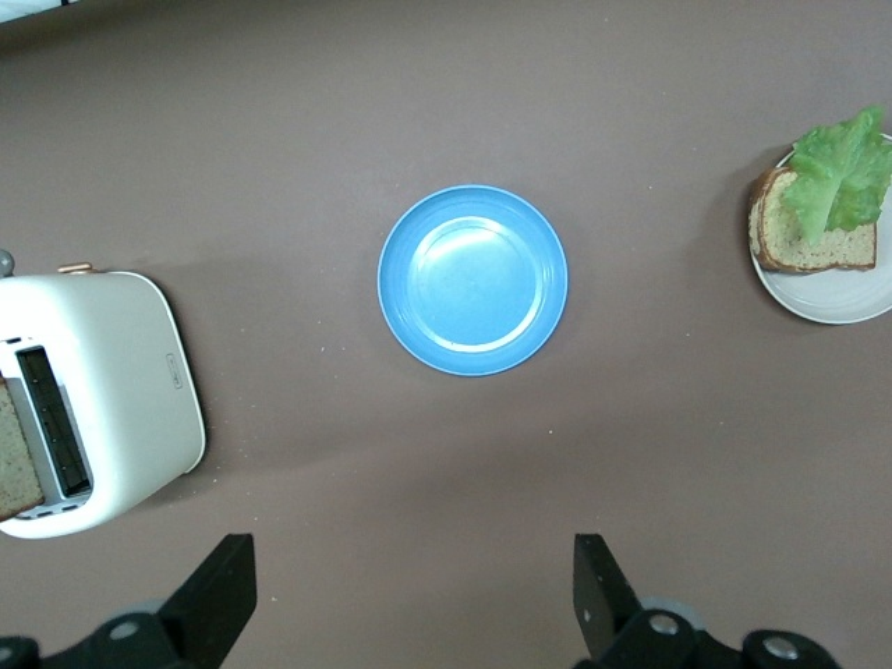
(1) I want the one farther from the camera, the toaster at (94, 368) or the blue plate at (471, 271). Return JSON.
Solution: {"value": "blue plate"}
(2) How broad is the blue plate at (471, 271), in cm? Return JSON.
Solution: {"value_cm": 19.7}
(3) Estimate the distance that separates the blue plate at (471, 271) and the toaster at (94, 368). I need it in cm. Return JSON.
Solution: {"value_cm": 36.1}
